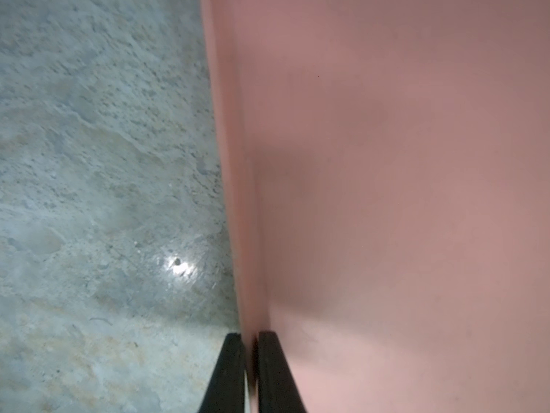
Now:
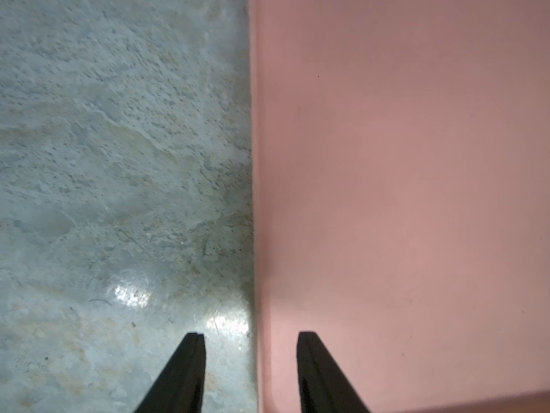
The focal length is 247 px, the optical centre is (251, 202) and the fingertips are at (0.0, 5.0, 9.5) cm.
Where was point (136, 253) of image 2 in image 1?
[131, 272]
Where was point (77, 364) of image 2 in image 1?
[87, 379]
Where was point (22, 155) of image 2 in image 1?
[4, 169]
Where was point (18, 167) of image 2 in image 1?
[2, 183]
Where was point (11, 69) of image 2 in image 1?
out of view
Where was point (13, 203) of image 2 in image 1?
[4, 220]
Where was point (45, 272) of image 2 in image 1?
[45, 290]
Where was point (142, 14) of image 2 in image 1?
out of view
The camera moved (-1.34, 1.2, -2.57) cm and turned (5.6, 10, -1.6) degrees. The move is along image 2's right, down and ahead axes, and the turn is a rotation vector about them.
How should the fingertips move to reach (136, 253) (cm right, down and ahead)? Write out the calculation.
Match in image 1: (131, 272)
Lens distortion: small
Corrected for the turn = (131, 272) rotated by (-5.6, -10, 1.6) degrees = (64, 304)
Parallax in x = 64 - 136 = -72 px
Pixels from centre = 64 - 251 = -187 px
Depth = (focal length * move right - pixels from centre * move ahead) / parallax = (247 * (-1.34) - (-187) * (-2.57)) / (-72) = (-330.98 - 480.59) / (-72) = -811.57 / (-72) = 11.3 cm
Right of the camera = (x - centre x) * depth / focal length = (136 - 251) * 11.3 / 247 = -5.3 cm
Down from the camera = (y - centre y) * depth / focal length = (253 - 202) * 11.3 / 247 = 2.3 cm
From the fingertips = (right, down, depth) - fingertips = (-5.3, 2.3, 11.3) - (0.0, 5.0, 9.5) = (-5.3, -2.7, 1.8) cm
Between the fingers? no
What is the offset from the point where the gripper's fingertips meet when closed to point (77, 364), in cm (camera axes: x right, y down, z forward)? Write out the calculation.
Match in image 1: (87, 379)
Lens distortion: small
Corrected for the turn = (87, 379) rotated by (-5.6, -10, 1.6) degrees = (-11, 446)
Parallax in x = -11 - 77 = -88 px
Pixels from centre = -11 - 251 = -262 px
Depth = (focal length * move right - pixels from centre * move ahead) / parallax = (247 * (-1.34) - (-262) * (-2.57)) / (-88) = (-330.98 - 673.34) / (-88) = -1004.32 / (-88) = 11.4 cm
Right of the camera ≈ -8.1 cm
Down from the camera ≈ 7.1 cm
From the fingertips = (right, down, depth) - fingertips = (-8.1, 7.1, 11.4) - (0.0, 5.0, 9.5) = (-8.1, 2.1, 1.9) cm
Between the fingers? no
